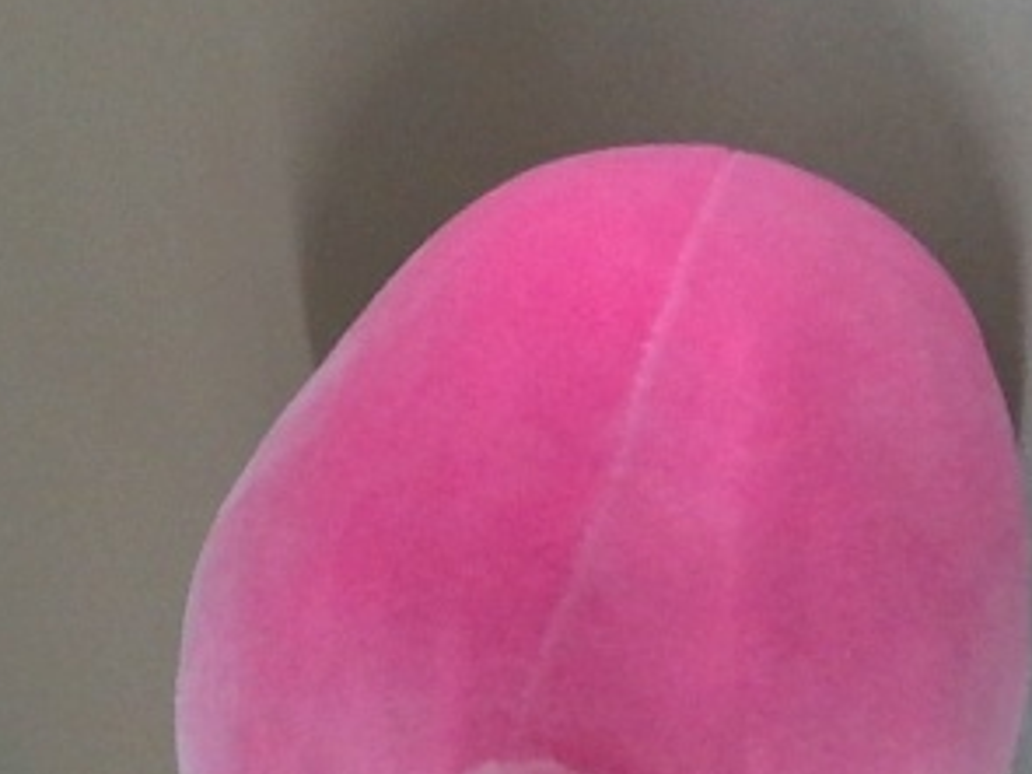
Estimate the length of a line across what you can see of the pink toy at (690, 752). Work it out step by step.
Real size: about 13.1 cm
Endpoints: (183, 752), (1009, 752)
Size in pixels = 1009 - 183 = 826 px
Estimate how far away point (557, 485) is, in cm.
17.2
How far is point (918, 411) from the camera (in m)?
0.205
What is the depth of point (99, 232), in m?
0.313
